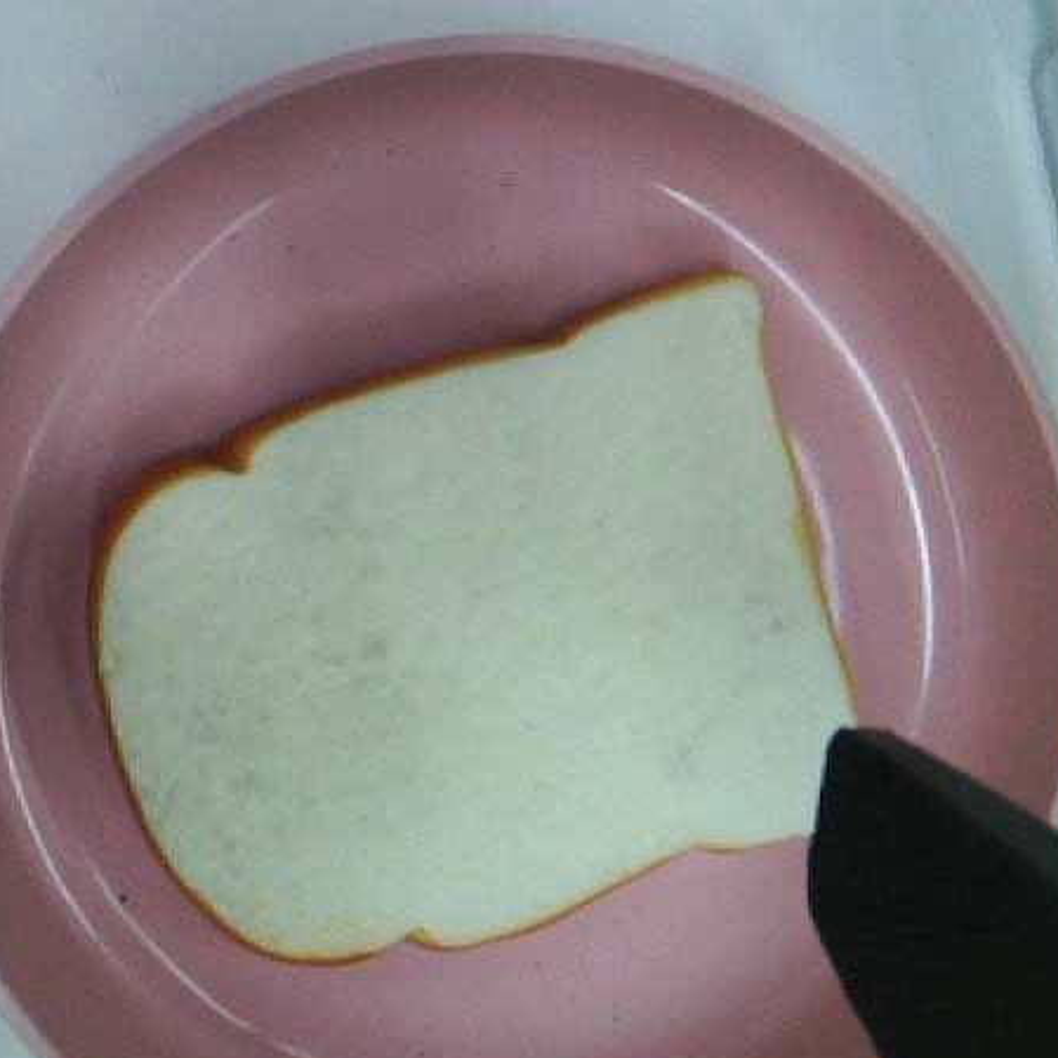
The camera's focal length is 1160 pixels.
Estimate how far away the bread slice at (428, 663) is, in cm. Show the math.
Physical size ≈ 12.6 cm
Endpoints: (121, 762), (805, 542)
Apparent size = √((805 − 121)² + (762 − 542)²) = 719 px
Depth = focal length × physical size ÷ apparent size = 1160 × 12.6 ÷ 719 = 20.3 cm
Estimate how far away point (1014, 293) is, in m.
0.241
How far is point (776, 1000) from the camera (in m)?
0.229
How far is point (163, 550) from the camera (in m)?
0.195
